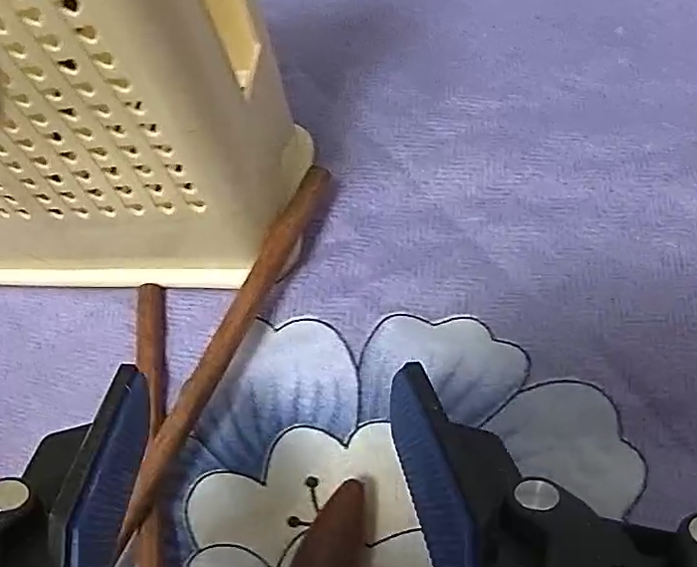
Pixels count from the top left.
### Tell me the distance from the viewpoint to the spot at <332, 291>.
17.3cm

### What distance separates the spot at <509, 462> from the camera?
9.4cm

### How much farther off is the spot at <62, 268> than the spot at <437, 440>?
9.0cm

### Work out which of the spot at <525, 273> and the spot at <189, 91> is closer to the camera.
The spot at <189, 91>

